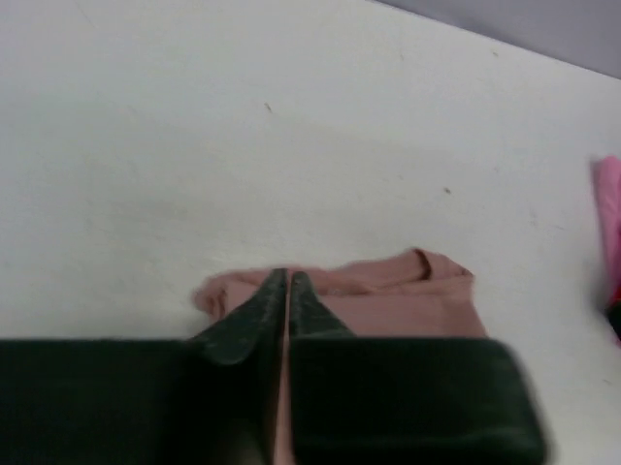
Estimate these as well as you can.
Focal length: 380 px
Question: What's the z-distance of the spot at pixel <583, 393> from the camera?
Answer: Approximately 15.5 in.

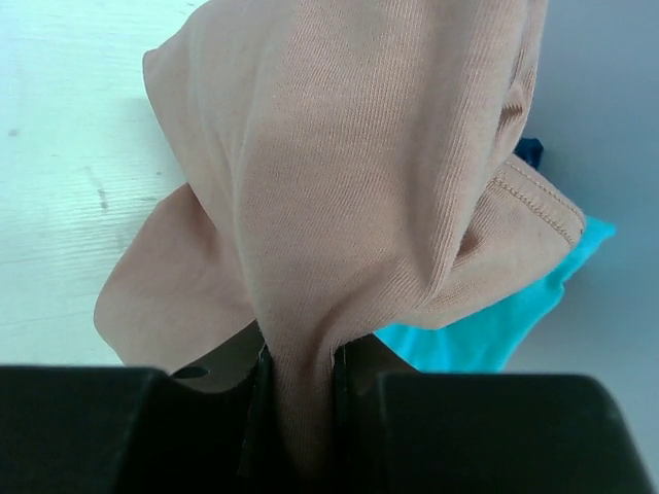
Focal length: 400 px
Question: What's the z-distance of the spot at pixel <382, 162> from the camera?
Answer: Approximately 3.5 in.

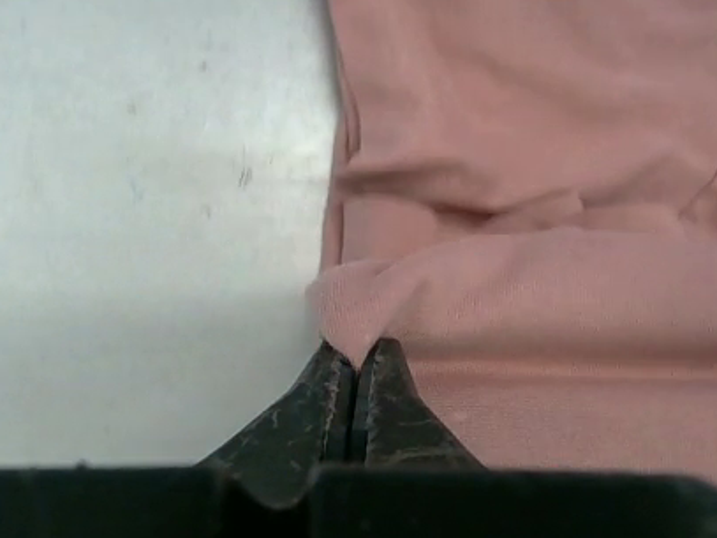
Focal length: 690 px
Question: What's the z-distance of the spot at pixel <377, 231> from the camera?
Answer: Approximately 10.4 in.

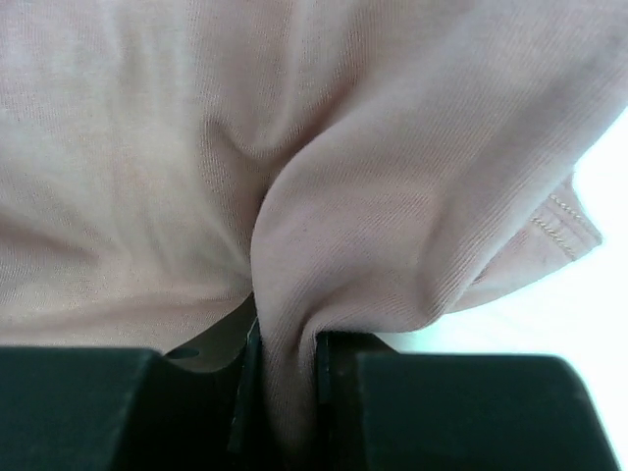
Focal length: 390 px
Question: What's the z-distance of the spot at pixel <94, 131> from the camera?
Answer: Approximately 5.4 in.

